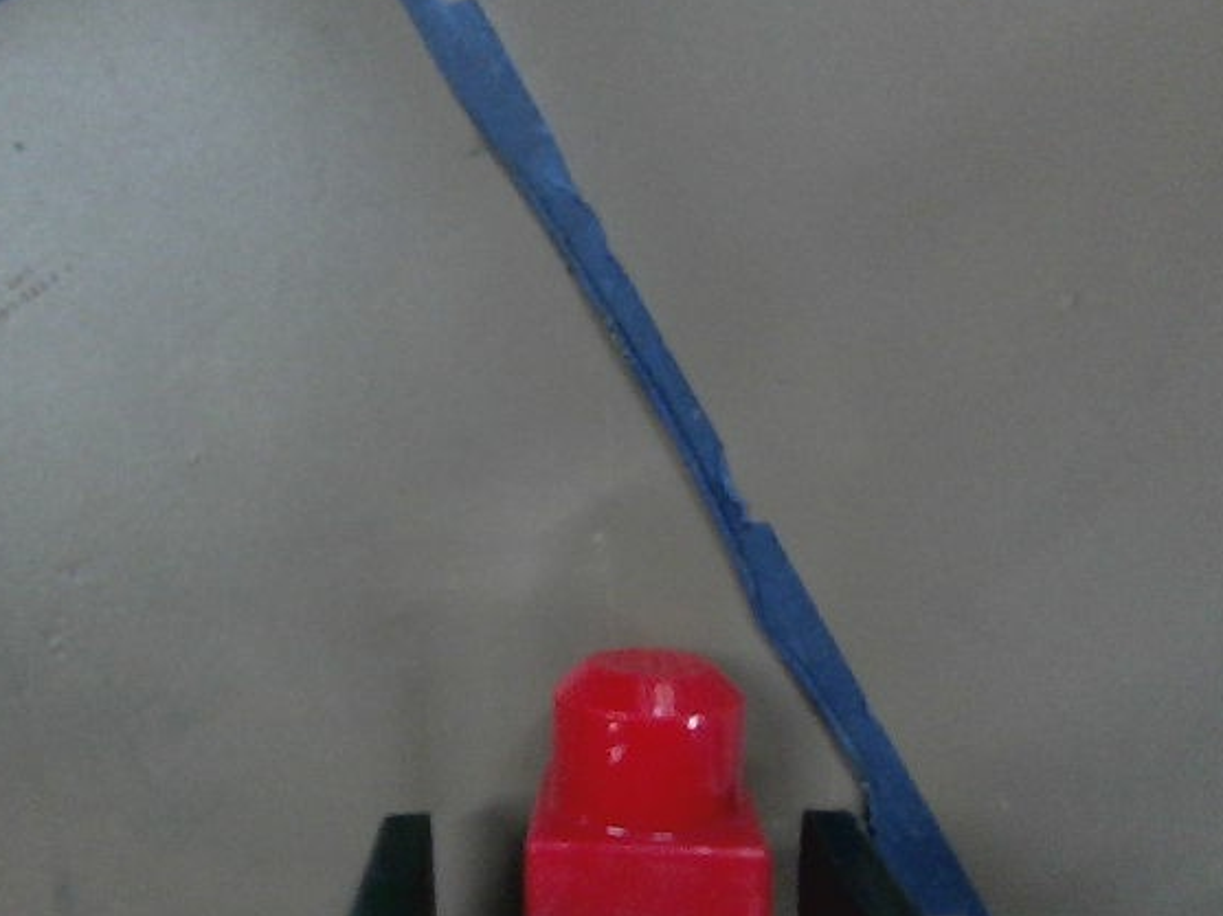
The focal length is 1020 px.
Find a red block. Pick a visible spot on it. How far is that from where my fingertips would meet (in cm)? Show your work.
Where the fingertips would meet: at (615, 866), depth ~ 16.0 cm
Red block: at (646, 844), depth ~ 13.1 cm
Forward = object depth - fingertip depth = 13.1 - 16.0 = -2.9 cm
Right of the fingertips ~ 0.2 cm
Down from the fingertips ~ -1.3 cm
Total distance = sqrt(forward**2 + right**2 + down**2) = sqrt((-2.9)**2 + 0.2**2 + (-1.3)**2) = 3.2 cm
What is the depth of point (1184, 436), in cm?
15.1
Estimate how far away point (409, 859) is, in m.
0.137
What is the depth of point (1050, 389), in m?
0.151
